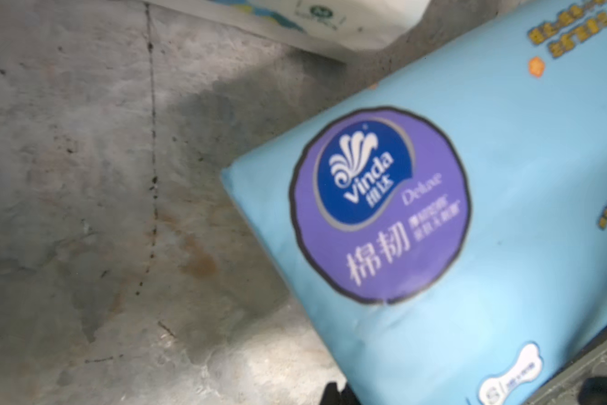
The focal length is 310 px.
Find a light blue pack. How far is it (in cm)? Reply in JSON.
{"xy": [467, 214], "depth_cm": 8.2}
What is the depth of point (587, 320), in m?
0.095
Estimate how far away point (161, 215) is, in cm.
11.2
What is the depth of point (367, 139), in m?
0.077
